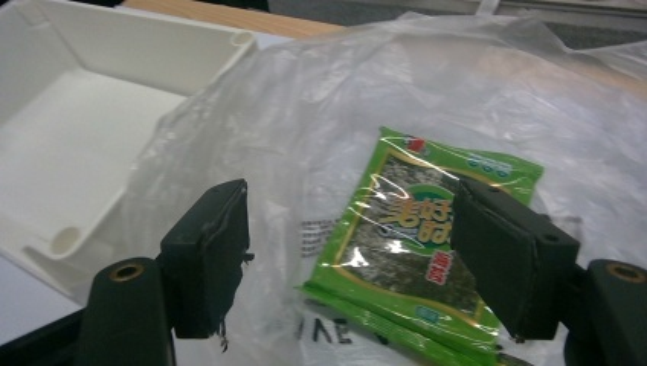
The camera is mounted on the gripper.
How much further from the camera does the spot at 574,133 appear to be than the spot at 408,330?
roughly 4.5 cm
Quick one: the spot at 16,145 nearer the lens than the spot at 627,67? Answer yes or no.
no
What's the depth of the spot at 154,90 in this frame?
roughly 35.2 cm
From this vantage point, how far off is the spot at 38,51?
roughly 36.0 cm
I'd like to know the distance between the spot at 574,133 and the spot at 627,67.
roughly 4.6 cm
